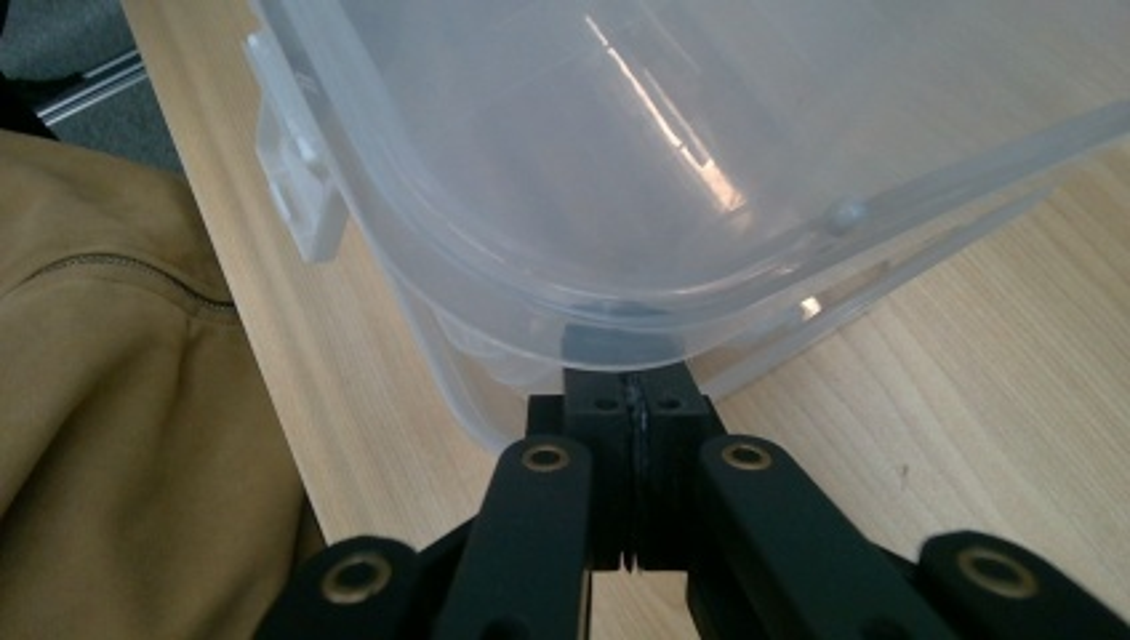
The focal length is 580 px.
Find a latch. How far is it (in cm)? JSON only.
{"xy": [294, 201], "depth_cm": 22.8}
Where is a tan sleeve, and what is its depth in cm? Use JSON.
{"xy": [121, 441], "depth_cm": 22.7}
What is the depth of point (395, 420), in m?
0.257
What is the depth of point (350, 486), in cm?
25.1
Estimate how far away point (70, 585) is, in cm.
20.5
